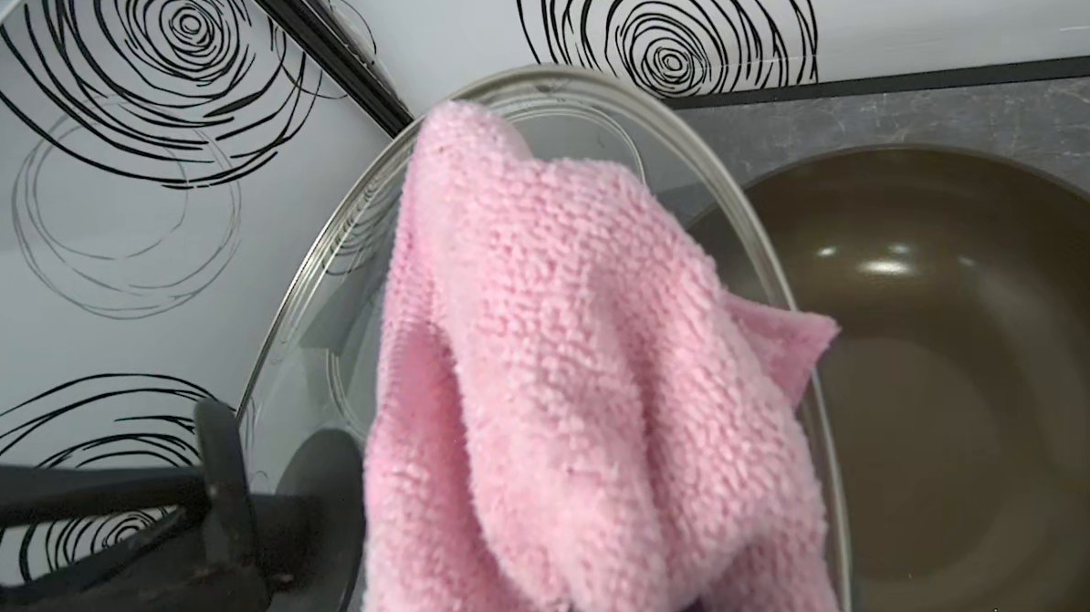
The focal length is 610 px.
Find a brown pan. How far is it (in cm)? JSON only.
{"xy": [1037, 404], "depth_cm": 33.5}
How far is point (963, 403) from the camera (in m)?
0.362
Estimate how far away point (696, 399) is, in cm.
8.7
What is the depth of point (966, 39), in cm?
50.1
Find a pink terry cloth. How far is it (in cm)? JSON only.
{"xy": [587, 453], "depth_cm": 7.9}
